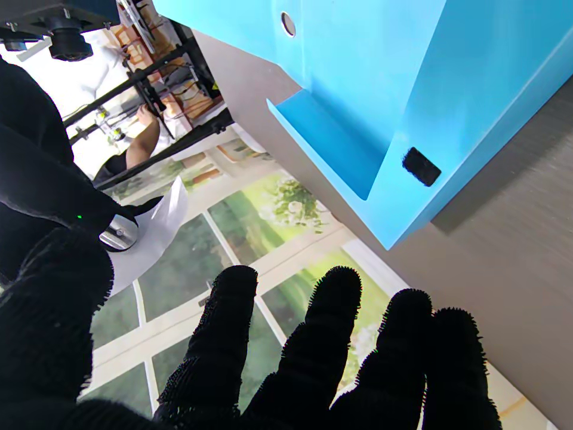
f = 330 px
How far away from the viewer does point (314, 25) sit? 34.1 centimetres
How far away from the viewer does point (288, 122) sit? 39.0 centimetres
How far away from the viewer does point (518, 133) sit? 21.7 centimetres
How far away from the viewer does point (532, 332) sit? 31.4 centimetres
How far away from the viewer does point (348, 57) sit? 32.3 centimetres
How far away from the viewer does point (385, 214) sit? 30.6 centimetres
